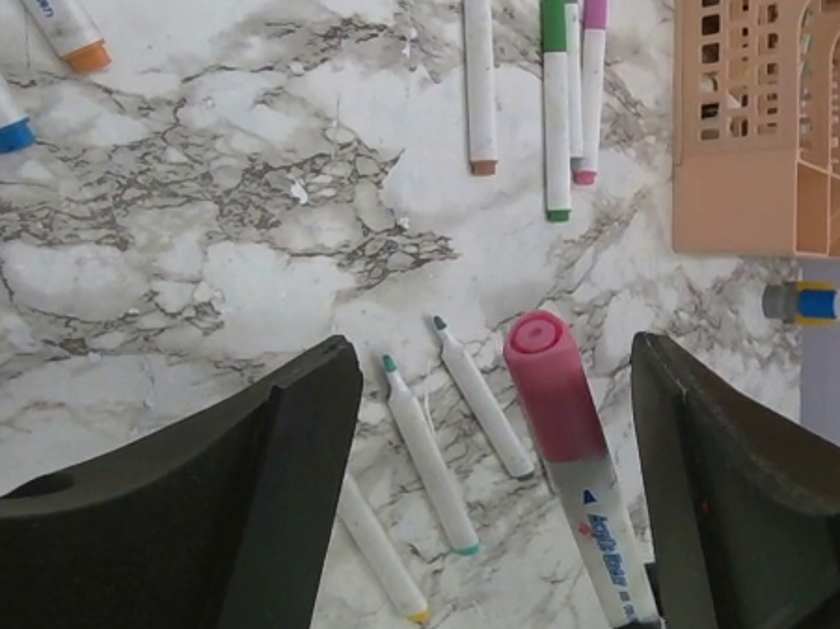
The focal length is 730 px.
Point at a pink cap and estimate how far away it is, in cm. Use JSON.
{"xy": [544, 361], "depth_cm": 12.3}
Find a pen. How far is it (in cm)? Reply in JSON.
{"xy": [406, 412], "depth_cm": 31.3}
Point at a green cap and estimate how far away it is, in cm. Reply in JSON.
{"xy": [552, 6], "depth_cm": 39.7}
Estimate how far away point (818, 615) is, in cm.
6.0
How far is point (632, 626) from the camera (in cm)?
18.3
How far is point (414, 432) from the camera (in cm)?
31.6
